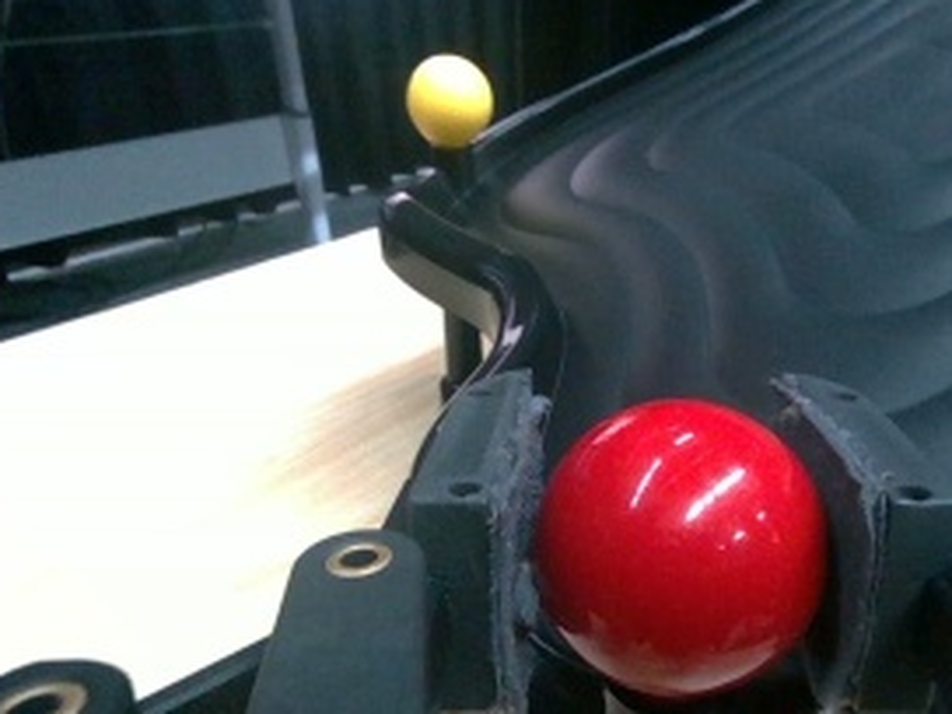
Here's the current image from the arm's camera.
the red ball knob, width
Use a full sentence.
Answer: A grasp on the red ball knob requires a jaw opening of about 33 mm.
